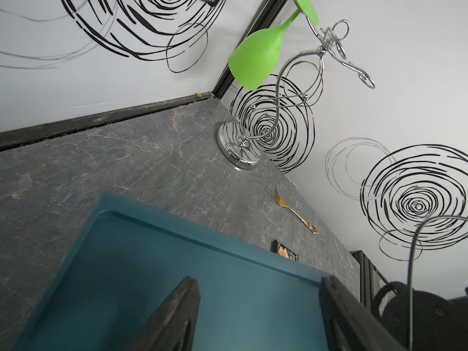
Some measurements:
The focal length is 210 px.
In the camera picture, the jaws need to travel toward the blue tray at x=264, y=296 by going down.
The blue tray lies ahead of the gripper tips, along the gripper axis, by 2.7 cm.
